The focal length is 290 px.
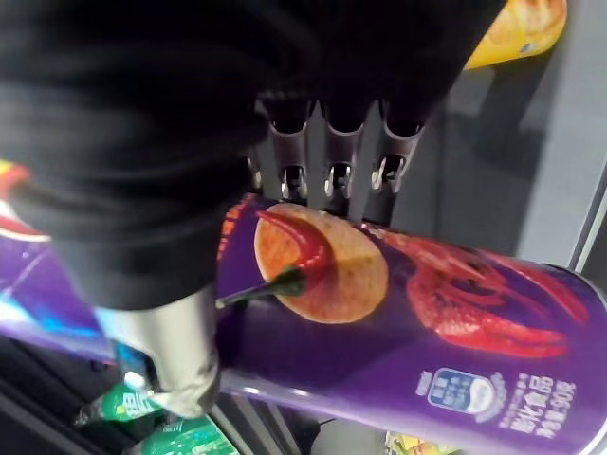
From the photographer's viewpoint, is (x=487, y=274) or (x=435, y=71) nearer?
(x=435, y=71)

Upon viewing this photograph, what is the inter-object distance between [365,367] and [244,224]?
0.202 ft

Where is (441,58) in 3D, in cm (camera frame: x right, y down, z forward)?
(3.4, -4.2, 6.7)

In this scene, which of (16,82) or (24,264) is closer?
(16,82)

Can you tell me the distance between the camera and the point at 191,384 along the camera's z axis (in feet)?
0.253

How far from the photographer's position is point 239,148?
0.054 metres

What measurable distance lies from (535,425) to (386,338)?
53 mm

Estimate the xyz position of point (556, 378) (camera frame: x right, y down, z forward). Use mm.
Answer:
(82, 44, 89)

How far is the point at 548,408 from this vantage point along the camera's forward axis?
0.289 ft

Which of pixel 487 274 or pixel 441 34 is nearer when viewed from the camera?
pixel 441 34

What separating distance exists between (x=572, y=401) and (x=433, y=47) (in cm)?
11.2

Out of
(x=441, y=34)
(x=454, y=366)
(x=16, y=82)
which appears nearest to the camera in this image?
(x=16, y=82)

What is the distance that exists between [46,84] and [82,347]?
87 mm

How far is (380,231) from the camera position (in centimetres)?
11.0

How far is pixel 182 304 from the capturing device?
64 millimetres

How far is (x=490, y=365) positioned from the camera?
0.090m

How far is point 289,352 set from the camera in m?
0.091

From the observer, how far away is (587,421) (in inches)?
3.42

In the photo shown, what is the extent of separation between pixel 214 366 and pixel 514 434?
0.314ft

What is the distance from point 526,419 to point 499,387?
13 millimetres

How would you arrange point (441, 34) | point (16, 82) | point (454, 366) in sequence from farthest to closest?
point (454, 366)
point (441, 34)
point (16, 82)

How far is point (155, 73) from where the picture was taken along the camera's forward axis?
0.130 ft

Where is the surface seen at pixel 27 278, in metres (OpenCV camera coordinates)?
(-0.086, 0.013, 0.091)
